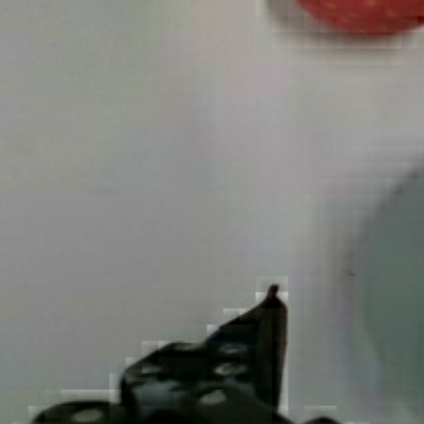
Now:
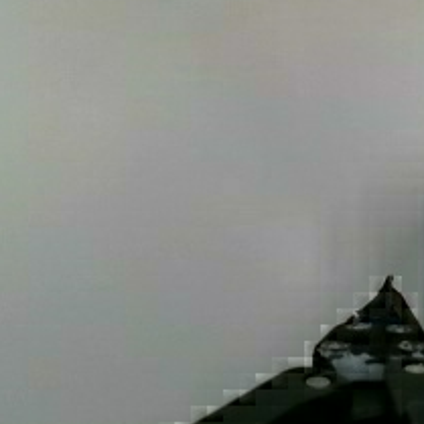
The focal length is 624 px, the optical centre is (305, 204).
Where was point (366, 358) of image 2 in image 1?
on the gripper
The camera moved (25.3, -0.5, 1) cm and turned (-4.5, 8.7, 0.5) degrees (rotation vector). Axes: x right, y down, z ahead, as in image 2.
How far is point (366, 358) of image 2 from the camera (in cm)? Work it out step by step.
Match in image 1: it moves with the camera, so can't triangulate
Depth by eye ≈ 11.8 cm
